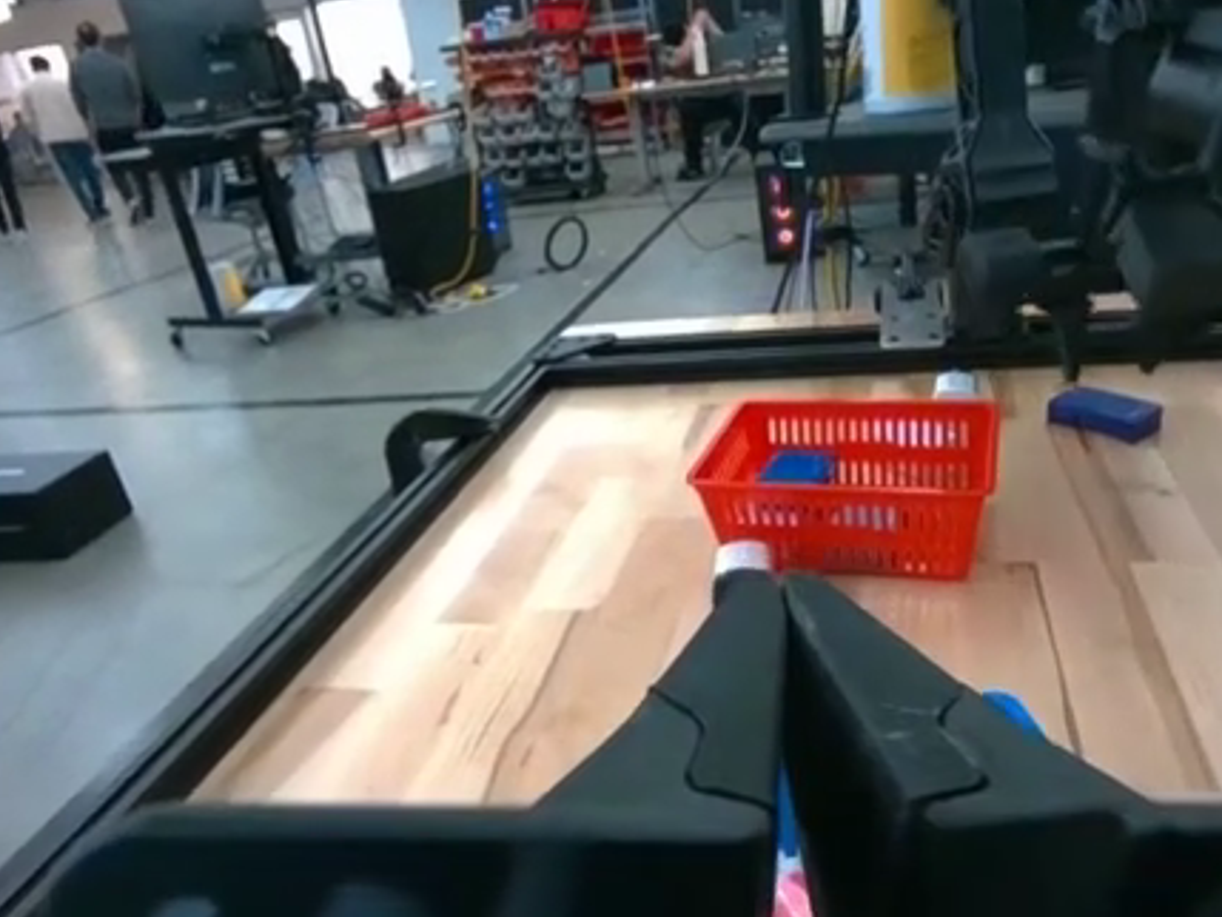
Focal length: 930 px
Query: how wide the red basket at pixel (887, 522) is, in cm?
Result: Roughly 15.3 cm
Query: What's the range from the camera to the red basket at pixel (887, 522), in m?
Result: Roughly 0.451 m
